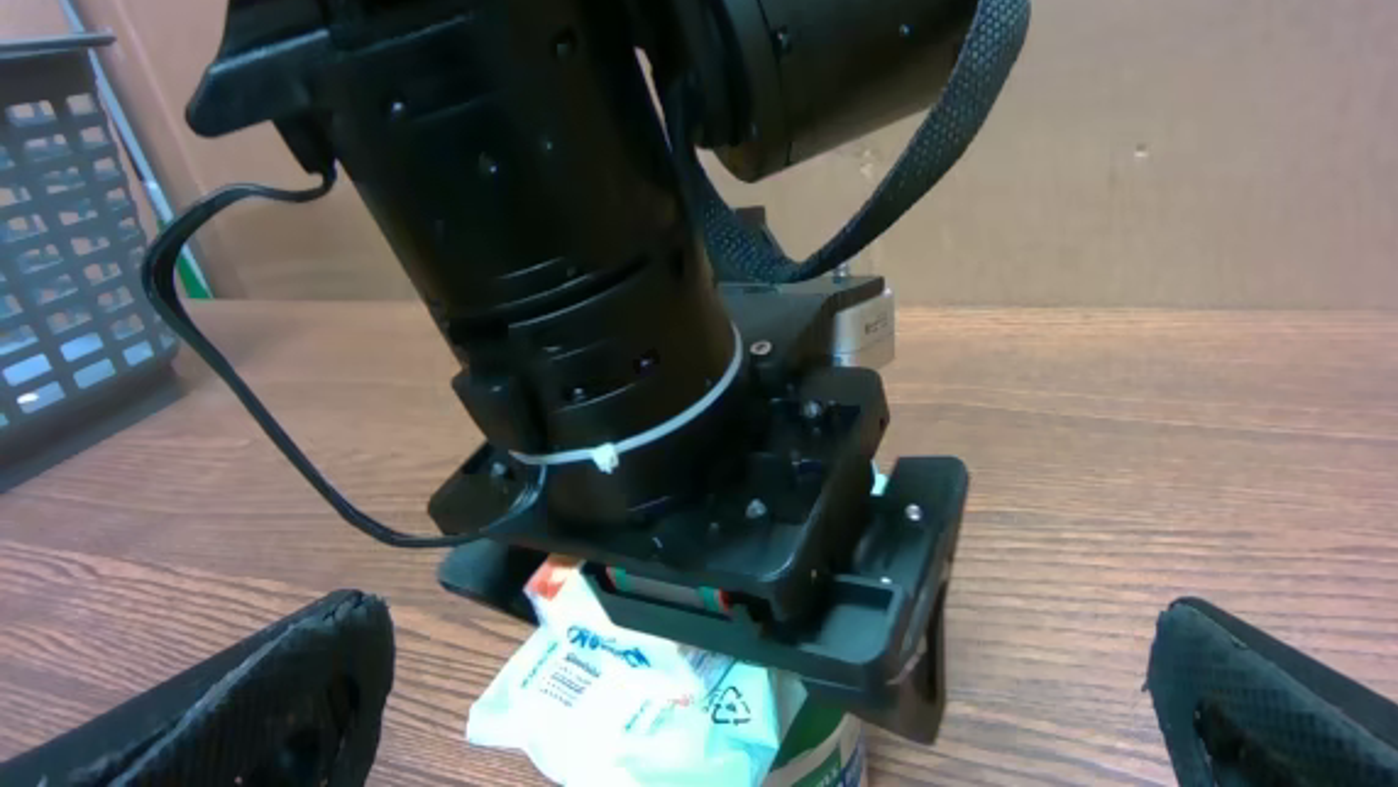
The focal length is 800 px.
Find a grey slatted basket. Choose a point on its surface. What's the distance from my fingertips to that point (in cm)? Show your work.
Where the fingertips would meet: pixel (773, 634), depth ≈ 9.5 cm
Grey slatted basket: pixel (89, 345), depth ≈ 58.2 cm
Forward = object depth − fingertip depth = 58.2 − 9.5 = 48.7 cm
Right of the fingertips ≈ -50.9 cm
Down from the fingertips ≈ -3.3 cm
Straight-line distance = √(forward² + right² + down²) = √(48.7² + (-50.9)² + (-3.3)²) = 70.5 cm
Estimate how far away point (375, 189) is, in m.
0.133
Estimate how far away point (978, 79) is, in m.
0.147
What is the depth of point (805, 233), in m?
0.646
